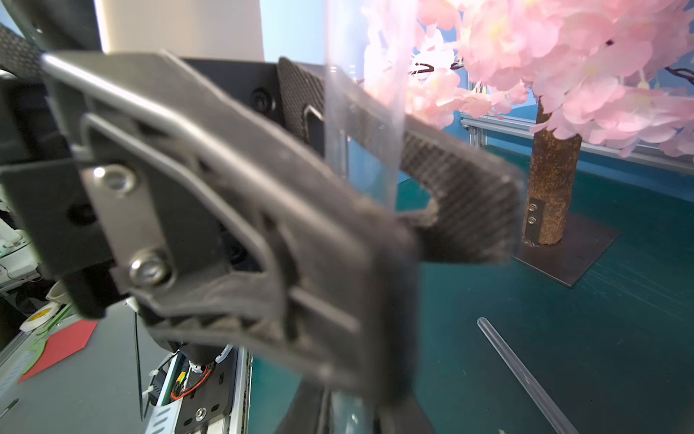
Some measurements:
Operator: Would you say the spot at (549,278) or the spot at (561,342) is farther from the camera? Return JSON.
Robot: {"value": "spot at (549,278)"}
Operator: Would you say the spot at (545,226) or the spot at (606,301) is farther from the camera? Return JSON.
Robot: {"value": "spot at (545,226)"}
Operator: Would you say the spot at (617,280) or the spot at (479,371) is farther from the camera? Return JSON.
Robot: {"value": "spot at (617,280)"}
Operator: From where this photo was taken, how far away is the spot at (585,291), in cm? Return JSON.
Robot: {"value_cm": 32.3}
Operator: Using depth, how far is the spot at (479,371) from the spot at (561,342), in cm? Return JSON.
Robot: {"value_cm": 10.0}
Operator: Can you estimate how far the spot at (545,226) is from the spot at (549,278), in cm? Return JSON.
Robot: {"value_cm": 7.4}
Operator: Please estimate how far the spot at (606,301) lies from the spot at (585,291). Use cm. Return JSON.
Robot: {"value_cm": 2.0}
